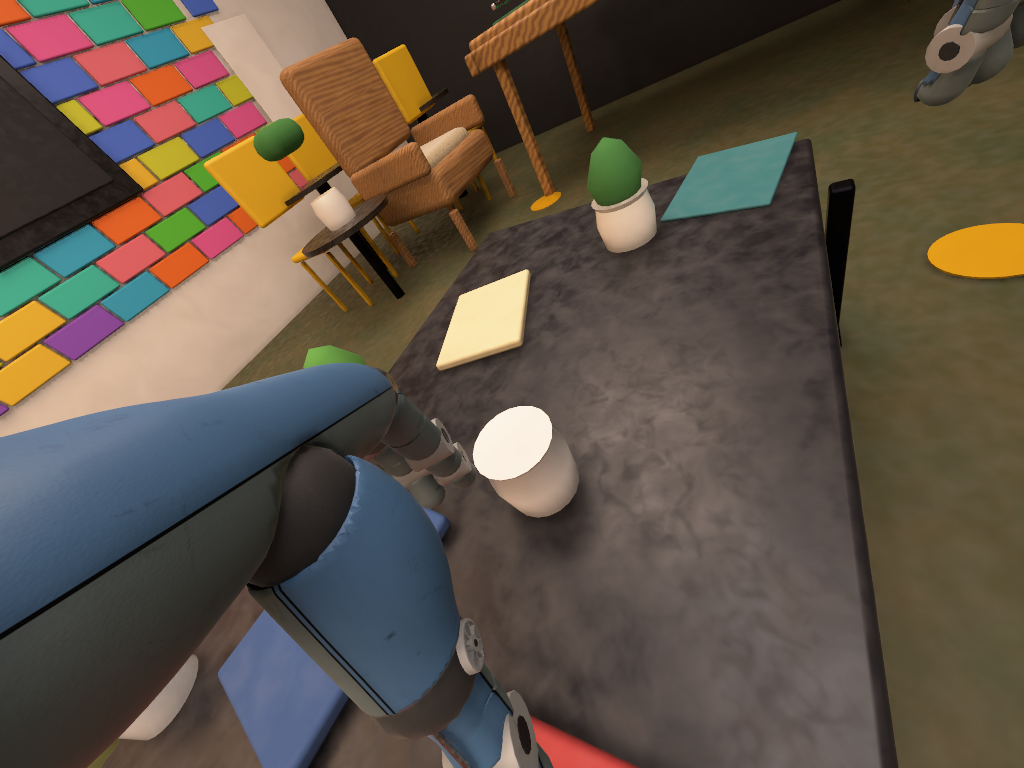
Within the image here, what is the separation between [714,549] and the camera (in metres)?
0.375

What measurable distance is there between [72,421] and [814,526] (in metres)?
0.474

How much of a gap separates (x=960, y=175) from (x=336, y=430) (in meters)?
1.855

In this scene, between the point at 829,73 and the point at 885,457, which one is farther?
the point at 829,73

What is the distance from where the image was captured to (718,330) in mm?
555

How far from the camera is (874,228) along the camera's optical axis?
45.75 inches

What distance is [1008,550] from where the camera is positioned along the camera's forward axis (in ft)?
1.994

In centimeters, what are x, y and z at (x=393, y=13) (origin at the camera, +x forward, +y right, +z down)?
(362.5, -112.4, -351.4)

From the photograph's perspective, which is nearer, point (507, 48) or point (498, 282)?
point (498, 282)

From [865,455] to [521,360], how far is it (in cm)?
73.2

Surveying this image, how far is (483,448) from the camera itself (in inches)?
18.35

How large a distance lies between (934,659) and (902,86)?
86.27 inches

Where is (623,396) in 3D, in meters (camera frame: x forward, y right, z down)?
(0.553, 0.161, 0.018)

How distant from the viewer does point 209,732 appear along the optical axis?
19.29 inches

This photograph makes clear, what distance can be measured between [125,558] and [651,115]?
3535mm

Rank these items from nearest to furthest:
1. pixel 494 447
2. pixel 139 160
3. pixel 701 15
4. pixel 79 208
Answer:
pixel 494 447 < pixel 79 208 < pixel 139 160 < pixel 701 15

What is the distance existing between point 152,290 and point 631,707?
143.38 inches

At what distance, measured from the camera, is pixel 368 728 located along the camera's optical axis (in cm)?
40.8

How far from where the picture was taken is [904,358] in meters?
0.872

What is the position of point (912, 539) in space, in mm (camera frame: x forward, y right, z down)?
(666, 698, 271)

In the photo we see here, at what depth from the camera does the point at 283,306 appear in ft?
11.185

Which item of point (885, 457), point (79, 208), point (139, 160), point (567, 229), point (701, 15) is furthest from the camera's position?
point (701, 15)

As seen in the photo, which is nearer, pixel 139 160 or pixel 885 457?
pixel 885 457
